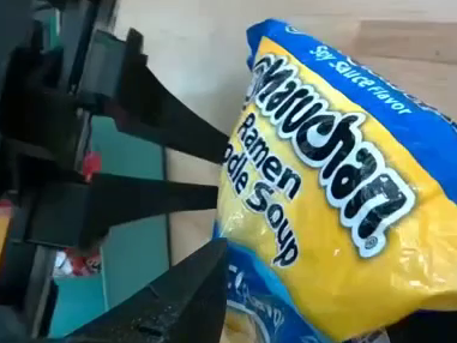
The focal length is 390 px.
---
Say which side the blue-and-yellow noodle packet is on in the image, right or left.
right
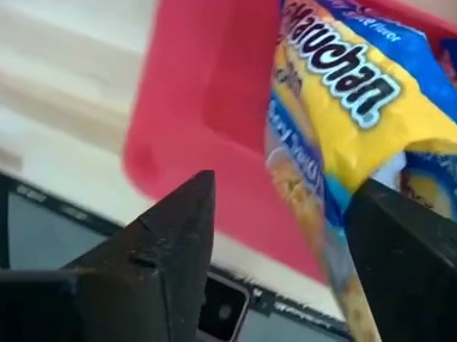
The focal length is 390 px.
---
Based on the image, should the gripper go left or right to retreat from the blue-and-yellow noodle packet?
left
